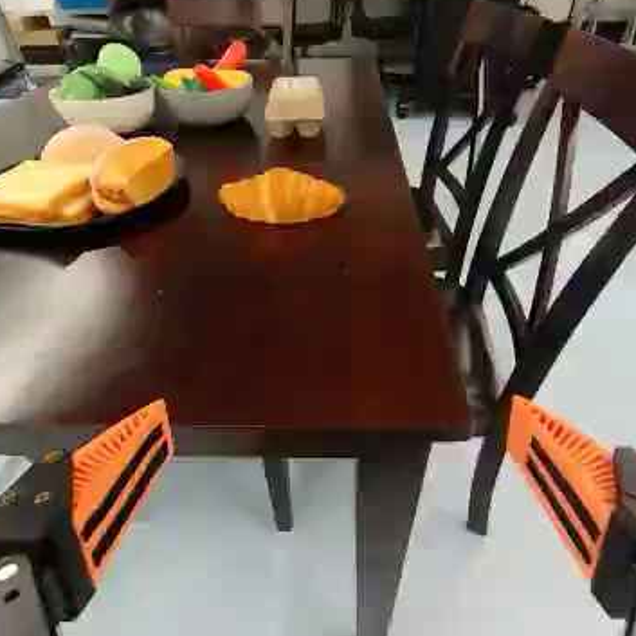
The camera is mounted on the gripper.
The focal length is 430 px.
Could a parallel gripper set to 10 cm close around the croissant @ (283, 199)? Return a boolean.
true
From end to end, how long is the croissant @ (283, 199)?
14.8 cm
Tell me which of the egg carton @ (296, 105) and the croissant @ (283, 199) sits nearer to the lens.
the croissant
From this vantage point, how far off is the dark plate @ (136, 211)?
50.7 cm
